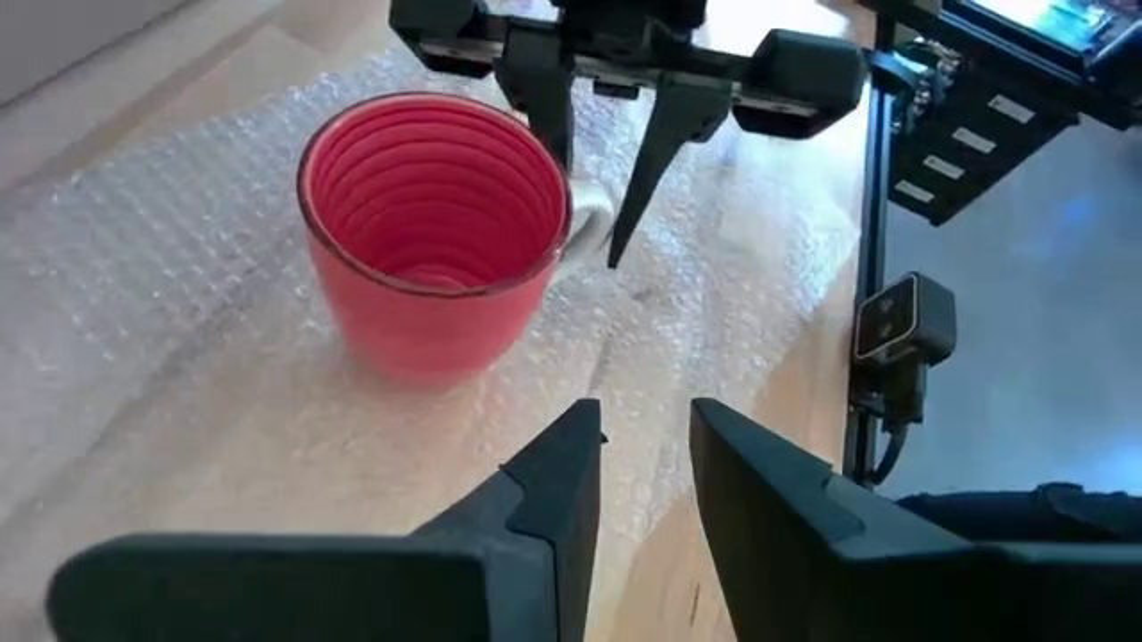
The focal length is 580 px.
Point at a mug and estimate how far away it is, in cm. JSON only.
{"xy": [441, 202], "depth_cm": 23.0}
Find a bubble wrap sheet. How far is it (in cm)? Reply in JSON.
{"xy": [200, 419], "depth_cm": 22.9}
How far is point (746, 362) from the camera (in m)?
0.310
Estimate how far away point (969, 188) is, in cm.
65.0
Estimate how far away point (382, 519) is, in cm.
22.8
